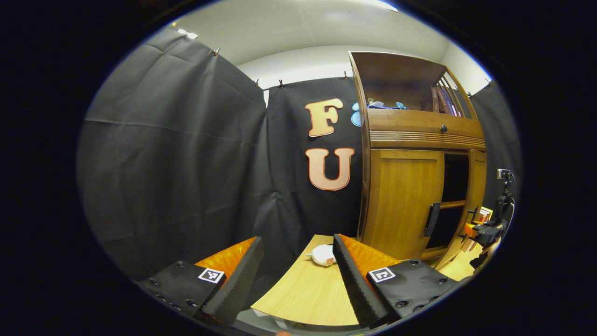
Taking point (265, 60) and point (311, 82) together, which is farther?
point (265, 60)

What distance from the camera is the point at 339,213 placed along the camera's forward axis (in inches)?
38.55

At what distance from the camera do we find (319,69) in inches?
41.41

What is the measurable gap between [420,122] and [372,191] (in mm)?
340

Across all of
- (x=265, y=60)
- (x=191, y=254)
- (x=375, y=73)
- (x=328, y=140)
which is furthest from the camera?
(x=265, y=60)

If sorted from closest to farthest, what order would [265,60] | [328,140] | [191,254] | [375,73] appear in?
[191,254], [375,73], [328,140], [265,60]

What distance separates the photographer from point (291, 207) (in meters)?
1.09

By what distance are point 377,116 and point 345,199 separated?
694mm

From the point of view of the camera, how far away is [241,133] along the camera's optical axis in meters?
0.83

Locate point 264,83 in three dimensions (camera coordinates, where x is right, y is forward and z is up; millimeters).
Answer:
(-343, 1230, 976)

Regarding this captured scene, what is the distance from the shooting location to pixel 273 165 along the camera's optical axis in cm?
109.1

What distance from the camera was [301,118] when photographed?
1.08 metres

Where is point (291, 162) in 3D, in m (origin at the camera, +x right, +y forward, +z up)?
(-0.053, 1.114, 0.060)

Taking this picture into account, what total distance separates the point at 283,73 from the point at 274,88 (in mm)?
235

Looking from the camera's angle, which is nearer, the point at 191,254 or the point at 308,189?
the point at 191,254

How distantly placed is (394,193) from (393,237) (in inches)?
7.89

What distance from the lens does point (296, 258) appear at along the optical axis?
1.06m

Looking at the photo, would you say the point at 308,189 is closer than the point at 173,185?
No

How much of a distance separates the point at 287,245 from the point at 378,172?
3.231 feet

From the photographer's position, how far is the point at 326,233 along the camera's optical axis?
3.341 ft

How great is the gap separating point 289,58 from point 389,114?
142.8 cm

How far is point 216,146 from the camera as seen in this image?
0.63 m

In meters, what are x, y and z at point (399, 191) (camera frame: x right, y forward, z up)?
(0.339, 0.409, -0.086)
